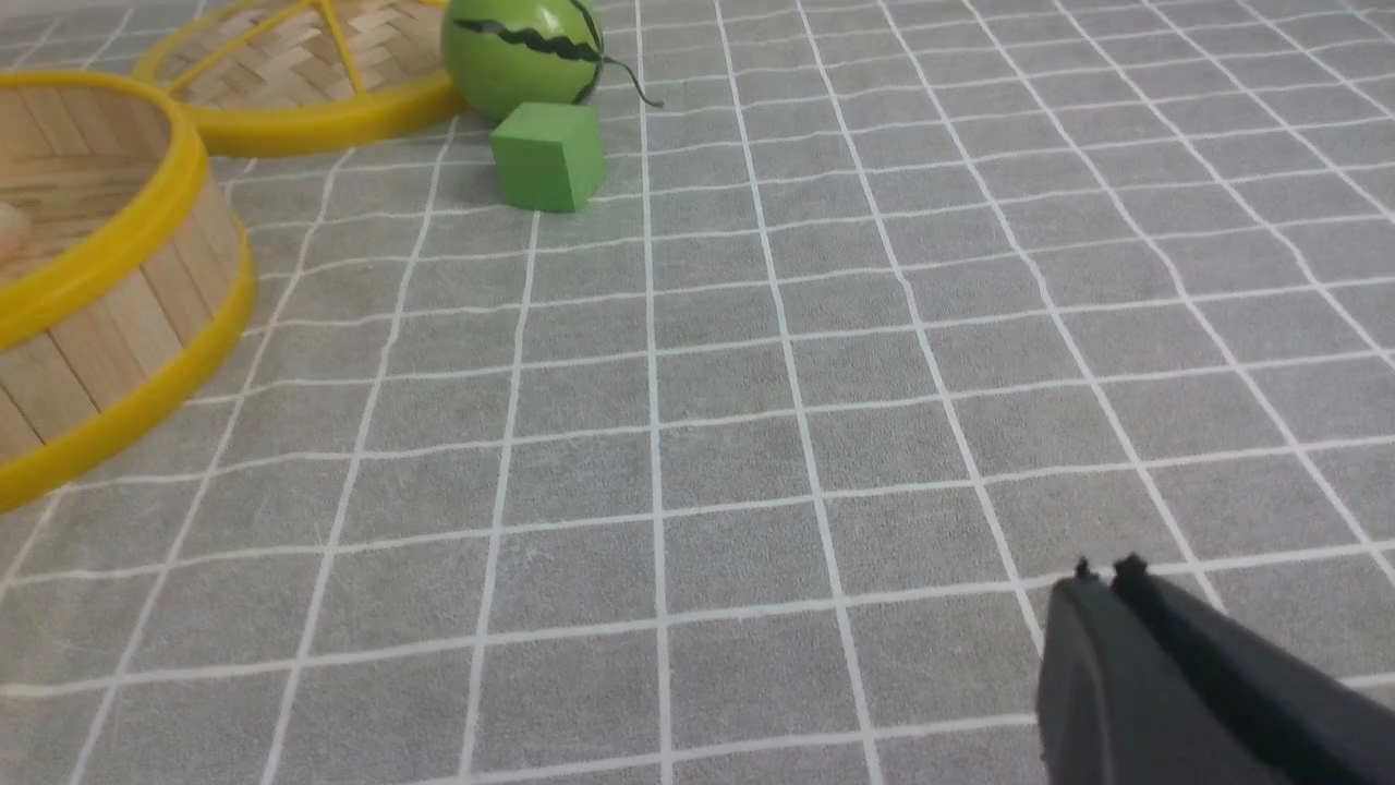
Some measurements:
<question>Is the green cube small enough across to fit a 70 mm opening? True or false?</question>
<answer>true</answer>
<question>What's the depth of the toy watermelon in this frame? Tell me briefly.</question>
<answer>457 mm, roughly.</answer>
